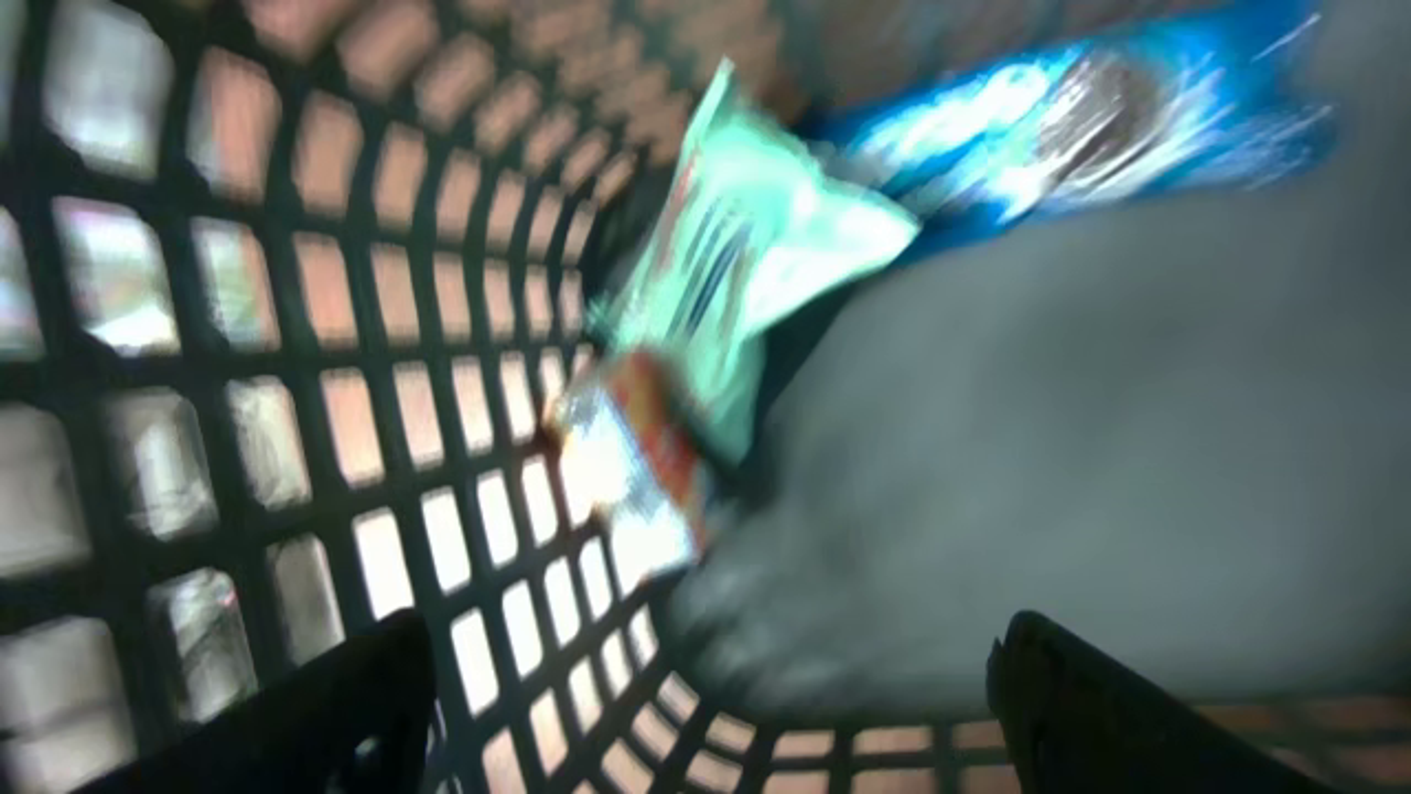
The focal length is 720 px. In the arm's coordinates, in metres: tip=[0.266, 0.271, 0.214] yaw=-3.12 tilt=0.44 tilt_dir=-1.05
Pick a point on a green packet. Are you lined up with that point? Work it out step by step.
Green packet: pixel (772, 232)
Going straight down, the gripper lands at: (816, 450)
Gap right in the picture ~ -0.008 m
Gap up in the picture ~ 0.074 m
Picture right, in the arm's axes = (cos(yaw), sin(yaw)) = (cos(-3.12), sin(-3.12)) = (-1.000, -0.022)
Picture up, in the arm's axes = (-sin(yaw), cos(yaw)) = (0.022, -1.000)
Move = gap right * picture right + gap up * picture up = -0.008 * (-1.000, -0.022) + 0.074 * (0.022, -1.000) = (0.010, -0.074) m
New position = tip + move = (0.266, 0.271) + (0.010, -0.074) = (0.276, 0.197) m
Length of the move = sqrt(0.010**2 + (-0.074)**2) = 0.075 m
Lined up (within 0.02 m)? 0.075 >= 0.02, so no
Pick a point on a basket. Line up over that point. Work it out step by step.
Basket: pixel (360, 157)
Going straight down, the gripper lands at: (816, 450)
Gap right in the picture ~ -0.101 m
Gap up in the picture ~ 0.085 m
Picture right, in the arm's axes = (cos(yaw), sin(yaw)) = (cos(-3.12), sin(-3.12)) = (-1.000, -0.022)
Picture up, in the arm's axes = (-sin(yaw), cos(yaw)) = (0.022, -1.000)
Move = gap right * picture right + gap up * picture up = -0.101 * (-1.000, -0.022) + 0.085 * (0.022, -1.000) = (0.103, -0.083) m
New position = tip + move = (0.266, 0.271) + (0.103, -0.083) = (0.369, 0.188) m
Length of the move = sqrt(0.103**2 + (-0.083)**2) = 0.132 m
Lined up before moving (within 0.02 m)? 0.132 >= 0.02, so no
